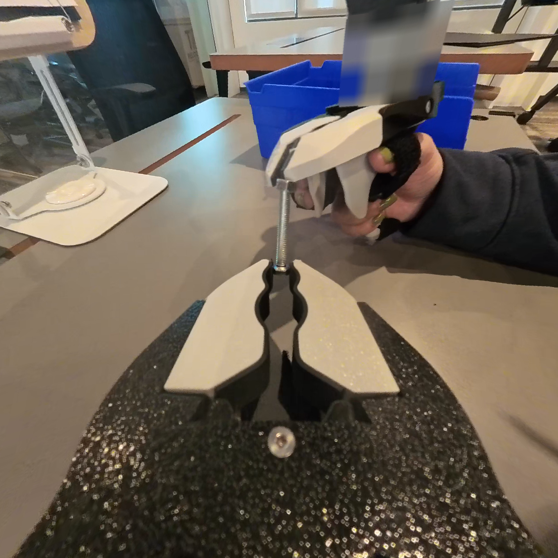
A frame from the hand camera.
Q1. Less than 170 millimetres from the camera: is that where the nut at (281, 268) is? Return a boolean.
A1. true

Q2. Find the distance between the spot at pixel (215, 331) and the camera. I need it in mm. Number only.
A2. 81

Q3. Is the bolt at (282, 225) or is the grey table at (120, 286) the farther one from the camera?
A3. grey table

